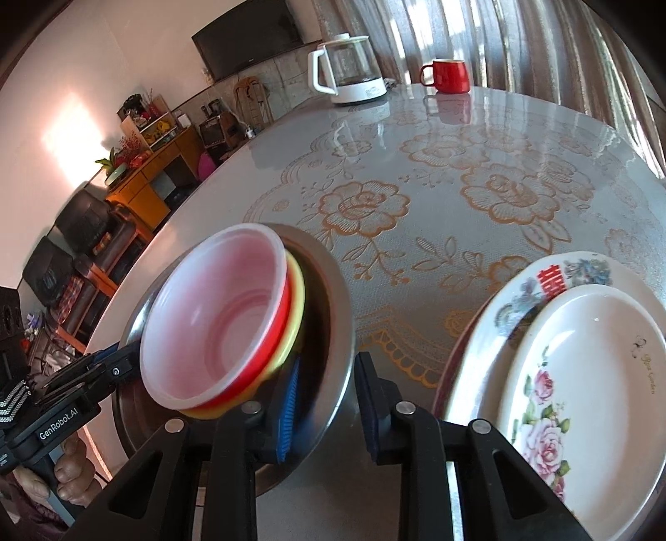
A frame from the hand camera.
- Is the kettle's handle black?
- No, it's white.
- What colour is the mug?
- Red
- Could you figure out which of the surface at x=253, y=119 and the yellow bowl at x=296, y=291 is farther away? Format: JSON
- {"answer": "surface at x=253, y=119"}
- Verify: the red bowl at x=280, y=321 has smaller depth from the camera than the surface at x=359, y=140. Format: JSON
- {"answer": true}
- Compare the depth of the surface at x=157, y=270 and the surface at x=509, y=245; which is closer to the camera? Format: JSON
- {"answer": "surface at x=509, y=245"}
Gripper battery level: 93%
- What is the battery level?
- The gripper battery level is 93%.
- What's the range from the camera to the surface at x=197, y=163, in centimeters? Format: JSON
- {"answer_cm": 235.4}
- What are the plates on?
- A table with a floral-patterned cover
